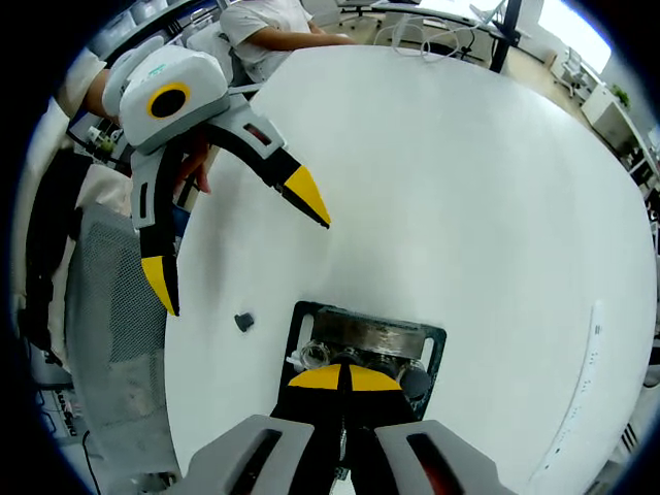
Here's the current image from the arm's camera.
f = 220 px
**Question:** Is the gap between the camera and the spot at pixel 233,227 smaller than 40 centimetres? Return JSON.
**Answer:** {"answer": true}

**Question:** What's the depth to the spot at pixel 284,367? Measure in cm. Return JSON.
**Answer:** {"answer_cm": 18.0}

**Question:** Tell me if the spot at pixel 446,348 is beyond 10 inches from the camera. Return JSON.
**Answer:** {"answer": false}

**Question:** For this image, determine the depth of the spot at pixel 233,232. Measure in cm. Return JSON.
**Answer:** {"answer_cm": 22.3}

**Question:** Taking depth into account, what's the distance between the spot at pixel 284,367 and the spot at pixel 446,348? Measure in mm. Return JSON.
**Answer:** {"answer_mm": 149}

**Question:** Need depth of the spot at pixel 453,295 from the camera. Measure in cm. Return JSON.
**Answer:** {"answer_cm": 18.1}

